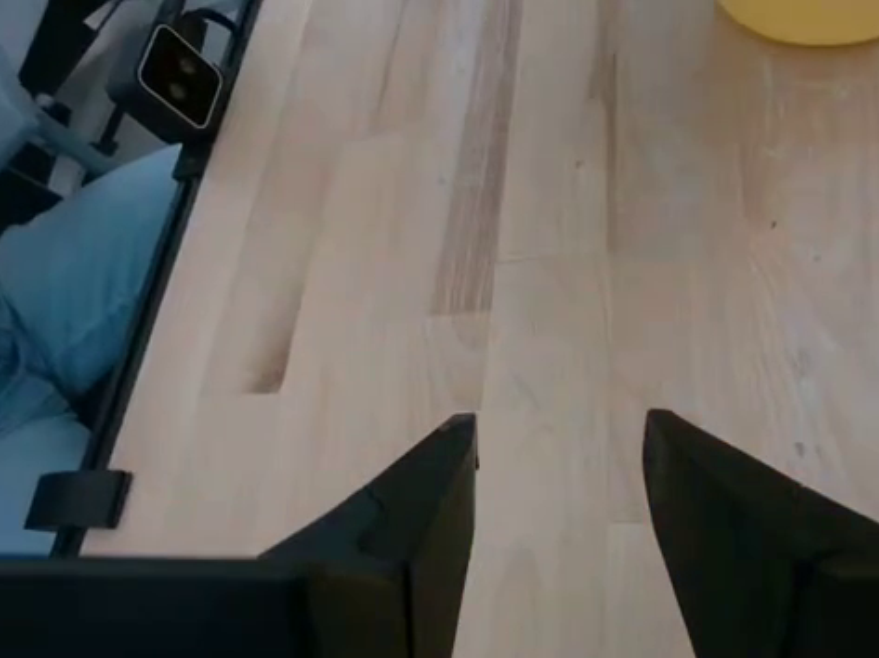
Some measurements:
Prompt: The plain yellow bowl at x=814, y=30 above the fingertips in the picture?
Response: yes

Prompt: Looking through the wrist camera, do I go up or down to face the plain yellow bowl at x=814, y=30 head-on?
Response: up

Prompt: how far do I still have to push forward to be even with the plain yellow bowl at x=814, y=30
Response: roughly 6 inches

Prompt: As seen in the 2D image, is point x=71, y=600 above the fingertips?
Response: no

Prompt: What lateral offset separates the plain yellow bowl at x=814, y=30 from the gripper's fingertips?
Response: 4 inches right

